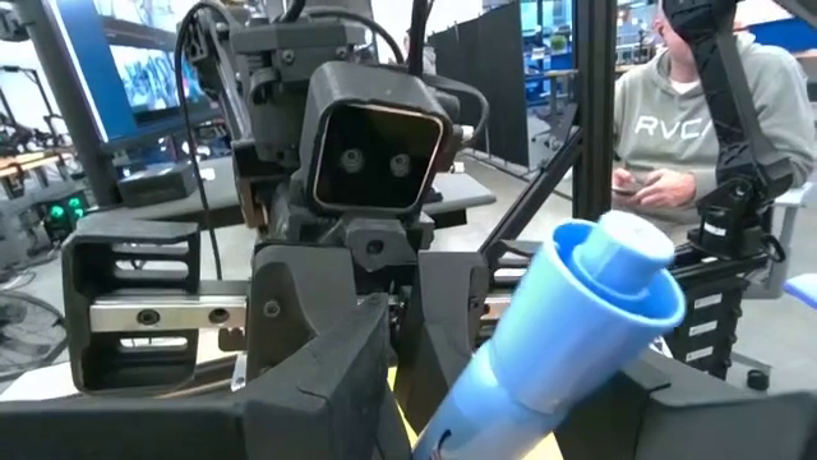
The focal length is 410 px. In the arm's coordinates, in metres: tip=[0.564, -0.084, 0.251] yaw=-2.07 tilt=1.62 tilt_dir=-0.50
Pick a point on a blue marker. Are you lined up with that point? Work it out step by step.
Blue marker: pixel (596, 302)
Spot straight below the gripper: (459, 380)
Offset right in the picture ≈ 0.016 m
Offset up in the picture ≈ -0.055 m, ignoring height (the point only appears above the landing spot because of the viewpoint)
Picture right, in the arm's axes = (cos(yaw), sin(yaw)) = (cos(-2.07), sin(-2.07)) = (-0.479, -0.878)
Picture up, in the arm's axes = (-sin(yaw), cos(yaw)) = (0.878, -0.479)
Move = offset right × picture right + offset up × picture up = 0.016 × (-0.479, -0.878) + (-0.055) × (0.878, -0.479) = (-0.056, 0.012) m
Target = tip + move = (0.564, -0.084) + (-0.056, 0.012) = (0.508, -0.072) m
Length of the move = √((-0.056)² + 0.012²) = 0.057 m
Lined up (within 0.02 m)? 0.057 ≥ 0.02, so no
